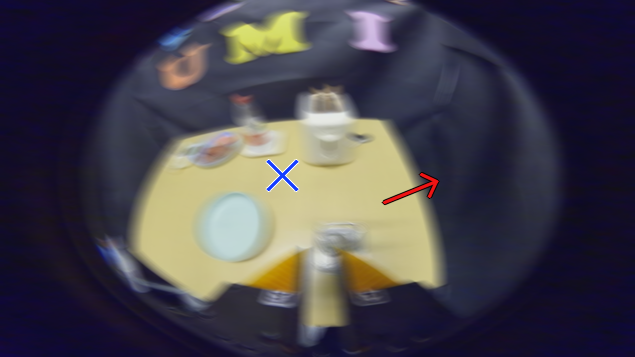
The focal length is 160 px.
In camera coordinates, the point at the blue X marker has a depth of forty-six centimetres.
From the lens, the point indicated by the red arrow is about seventy-six centimetres away.
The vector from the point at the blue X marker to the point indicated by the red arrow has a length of eighty-four centimetres.
